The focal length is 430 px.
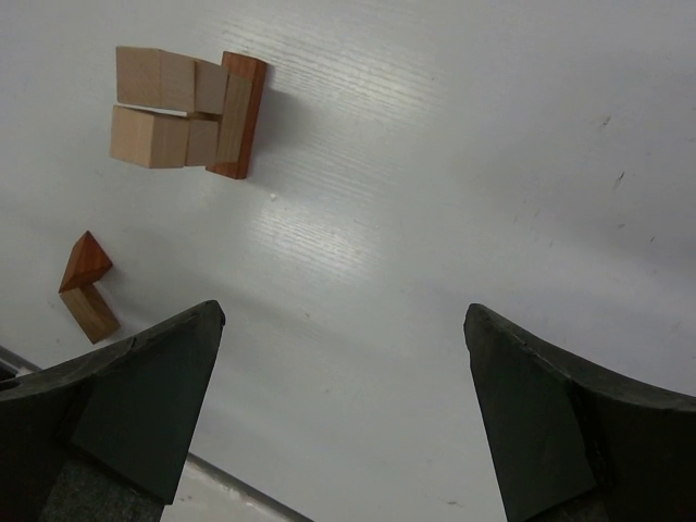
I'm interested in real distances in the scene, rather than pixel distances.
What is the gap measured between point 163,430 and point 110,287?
0.36 metres

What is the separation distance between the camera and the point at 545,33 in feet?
0.85

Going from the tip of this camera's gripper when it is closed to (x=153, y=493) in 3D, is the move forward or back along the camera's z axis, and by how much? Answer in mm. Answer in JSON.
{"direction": "back", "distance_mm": 47}

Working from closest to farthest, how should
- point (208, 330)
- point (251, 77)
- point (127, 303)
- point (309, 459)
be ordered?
point (208, 330) → point (251, 77) → point (309, 459) → point (127, 303)

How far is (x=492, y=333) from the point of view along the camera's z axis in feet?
0.39

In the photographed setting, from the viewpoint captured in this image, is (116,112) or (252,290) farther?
(252,290)

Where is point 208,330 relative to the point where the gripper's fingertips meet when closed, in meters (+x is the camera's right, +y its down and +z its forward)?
(-0.043, 0.005, -0.011)

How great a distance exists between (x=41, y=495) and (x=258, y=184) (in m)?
0.29

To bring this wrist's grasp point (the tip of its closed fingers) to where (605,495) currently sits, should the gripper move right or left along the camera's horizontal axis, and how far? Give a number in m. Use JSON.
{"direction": "right", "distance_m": 0.045}

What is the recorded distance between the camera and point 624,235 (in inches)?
10.68

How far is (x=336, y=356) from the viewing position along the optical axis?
35.3 cm

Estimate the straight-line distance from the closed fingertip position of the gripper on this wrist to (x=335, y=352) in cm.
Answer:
21.3

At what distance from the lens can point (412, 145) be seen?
0.30 meters

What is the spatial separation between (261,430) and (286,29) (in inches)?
13.31

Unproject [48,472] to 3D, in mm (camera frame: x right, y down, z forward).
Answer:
(-50, 34, 68)

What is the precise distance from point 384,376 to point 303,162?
18.1 cm

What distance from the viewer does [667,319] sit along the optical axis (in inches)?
10.80

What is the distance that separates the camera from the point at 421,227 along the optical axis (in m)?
0.31

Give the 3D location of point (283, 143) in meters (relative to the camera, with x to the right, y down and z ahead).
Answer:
(-0.056, -0.089, 0.327)

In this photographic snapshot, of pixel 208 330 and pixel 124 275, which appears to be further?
pixel 124 275

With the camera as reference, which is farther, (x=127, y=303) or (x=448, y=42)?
(x=127, y=303)

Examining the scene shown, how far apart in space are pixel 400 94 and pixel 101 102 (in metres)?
0.27

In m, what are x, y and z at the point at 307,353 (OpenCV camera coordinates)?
(-0.042, 0.080, 0.361)

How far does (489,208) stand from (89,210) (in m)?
0.36

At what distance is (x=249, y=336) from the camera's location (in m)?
0.38

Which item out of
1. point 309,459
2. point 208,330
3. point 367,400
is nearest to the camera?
point 208,330

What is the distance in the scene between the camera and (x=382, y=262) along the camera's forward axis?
0.32m
